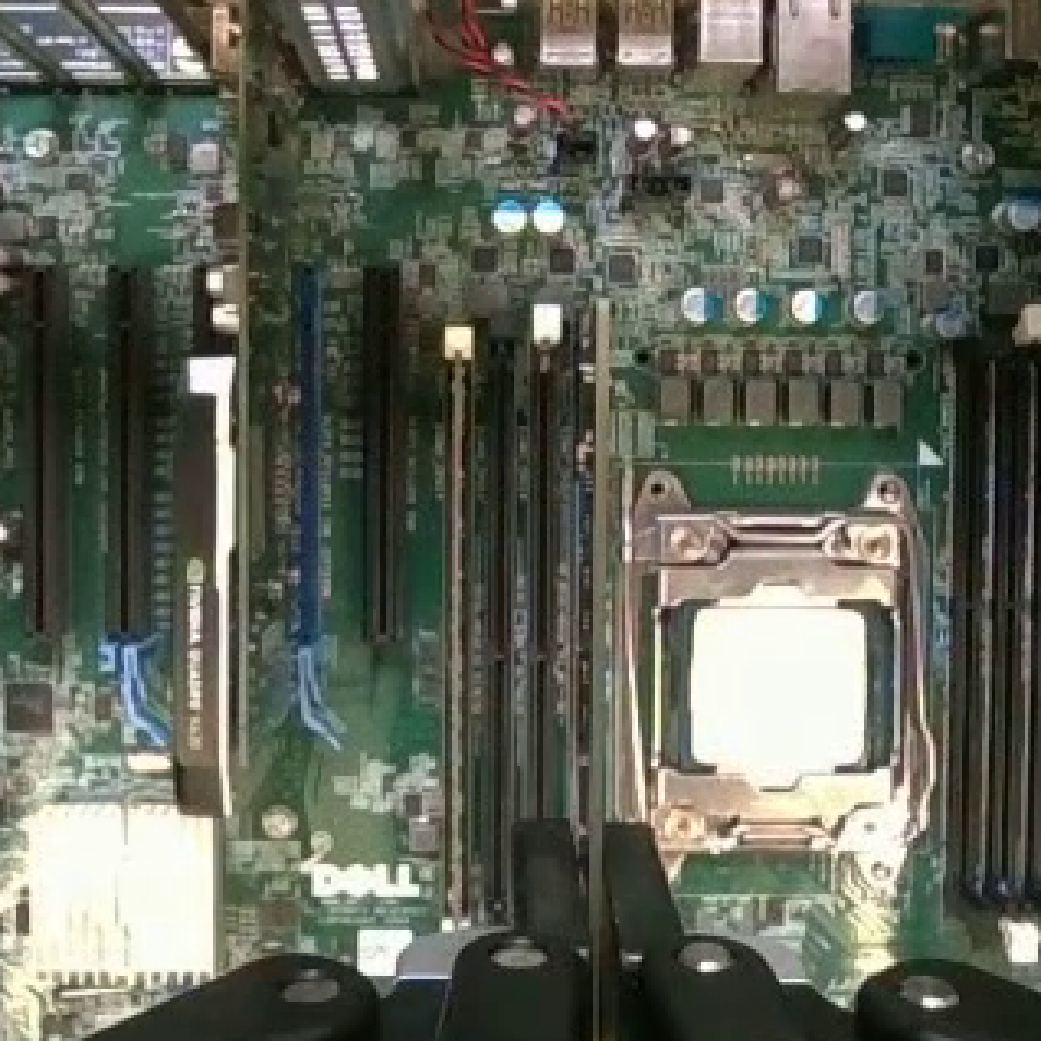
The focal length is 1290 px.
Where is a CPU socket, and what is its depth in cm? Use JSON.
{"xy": [774, 623], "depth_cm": 31.1}
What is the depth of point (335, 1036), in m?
0.096
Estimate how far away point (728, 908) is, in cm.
31.6
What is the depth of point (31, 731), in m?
0.315
